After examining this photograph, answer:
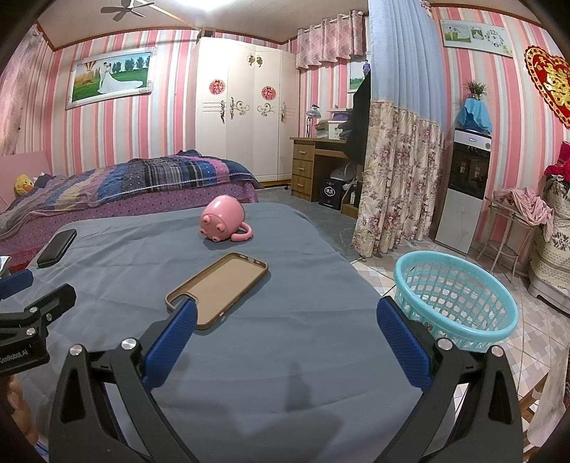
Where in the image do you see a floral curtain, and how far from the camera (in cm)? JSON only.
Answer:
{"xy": [399, 178], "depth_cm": 116.3}

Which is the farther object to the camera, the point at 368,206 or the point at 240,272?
the point at 368,206

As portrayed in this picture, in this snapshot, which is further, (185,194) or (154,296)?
(185,194)

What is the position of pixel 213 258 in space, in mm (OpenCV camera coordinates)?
(-121, 41, 352)

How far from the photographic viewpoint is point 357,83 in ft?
7.038

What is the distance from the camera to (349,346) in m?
0.204

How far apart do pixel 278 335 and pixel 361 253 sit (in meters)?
1.201

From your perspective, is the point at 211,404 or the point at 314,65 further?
the point at 314,65

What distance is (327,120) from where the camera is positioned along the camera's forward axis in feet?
8.065

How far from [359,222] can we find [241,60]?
2.649 metres

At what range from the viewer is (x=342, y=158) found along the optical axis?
2296mm

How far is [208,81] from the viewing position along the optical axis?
6.937 feet

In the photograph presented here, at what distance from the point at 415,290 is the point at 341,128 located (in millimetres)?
1981

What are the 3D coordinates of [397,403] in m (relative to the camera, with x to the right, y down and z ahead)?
(0.101, 0.153, 0.134)

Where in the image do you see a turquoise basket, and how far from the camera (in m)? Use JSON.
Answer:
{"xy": [452, 297], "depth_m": 0.360}

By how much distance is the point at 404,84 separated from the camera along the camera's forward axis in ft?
2.990

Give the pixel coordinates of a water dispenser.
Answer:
[467,185]

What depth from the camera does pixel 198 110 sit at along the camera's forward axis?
2.210 metres

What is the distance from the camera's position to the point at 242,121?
2596 mm

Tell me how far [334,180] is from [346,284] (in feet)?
7.045
